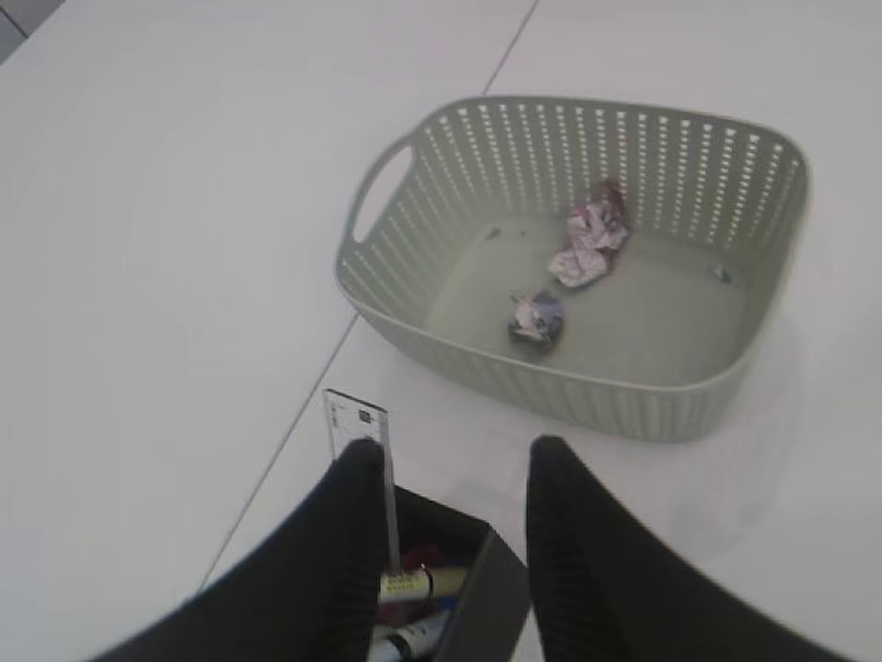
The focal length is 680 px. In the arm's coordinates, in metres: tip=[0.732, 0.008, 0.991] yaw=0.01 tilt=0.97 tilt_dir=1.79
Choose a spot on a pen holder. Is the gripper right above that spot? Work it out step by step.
Pen holder: pixel (481, 599)
Where the gripper would land: (595, 647)
Error right in the image ≈ -0.032 m
Error up in the image ≈ 0.007 m
Image right, in the arm's axes = (cos(yaw), sin(yaw)) = (cos(0.01), sin(0.01)) = (1.000, 0.010)
Image up, in the arm's axes = (-sin(yaw), cos(yaw)) = (-0.010, 1.000)
Move = error right * image right + error up * image up = -0.032 * (1.000, 0.010) + 0.007 * (-0.010, 1.000) = (-0.032, 0.007) m
Goal = tip + move = (0.732, 0.008) + (-0.032, 0.007) = (0.700, 0.015) m
Distance to move = sqrt((-0.032)^2 + 0.007^2) = 0.033 m
Lined up (within 0.02 m)? 0.033 >= 0.02, so no
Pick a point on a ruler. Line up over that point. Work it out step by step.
Ruler: pixel (359, 421)
Where the gripper would land: (595, 647)
Error right in the image ≈ -0.063 m
Error up in the image ≈ 0.061 m
Image right, in the arm's axes = (cos(yaw), sin(yaw)) = (cos(0.01), sin(0.01)) = (1.000, 0.010)
Image up, in the arm's axes = (-sin(yaw), cos(yaw)) = (-0.010, 1.000)
Move = error right * image right + error up * image up = -0.063 * (1.000, 0.010) + 0.061 * (-0.010, 1.000) = (-0.064, 0.060) m
Goal = tip + move = (0.732, 0.008) + (-0.064, 0.060) = (0.668, 0.068) m
Distance to move = sqrt((-0.064)^2 + 0.060^2) = 0.088 m
Lined up to begin with (within 0.02 m)? 0.088 >= 0.02, so no
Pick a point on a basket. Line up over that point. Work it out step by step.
Basket: pixel (414, 295)
Where the gripper would land: (595, 647)
Error right in the image ≈ -0.085 m
Error up in the image ≈ 0.192 m
Image right, in the arm's axes = (cos(yaw), sin(yaw)) = (cos(0.01), sin(0.01)) = (1.000, 0.010)
Image up, in the arm's axes = (-sin(yaw), cos(yaw)) = (-0.010, 1.000)
Move = error right * image right + error up * image up = -0.085 * (1.000, 0.010) + 0.192 * (-0.010, 1.000) = (-0.087, 0.191) m
Goal = tip + move = (0.732, 0.008) + (-0.087, 0.191) = (0.645, 0.199) m
Distance to move = sqrt((-0.087)^2 + 0.191^2) = 0.210 m
Lined up to begin with (within 0.02 m)? 0.210 >= 0.02, so no
